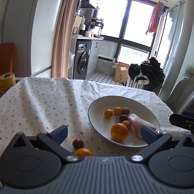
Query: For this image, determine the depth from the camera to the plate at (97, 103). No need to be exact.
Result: Approx. 33cm
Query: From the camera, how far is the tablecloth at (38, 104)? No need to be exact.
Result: Approx. 32cm
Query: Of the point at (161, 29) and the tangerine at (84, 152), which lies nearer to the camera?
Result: The tangerine at (84, 152)
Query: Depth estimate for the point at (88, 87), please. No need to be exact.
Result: Approx. 48cm
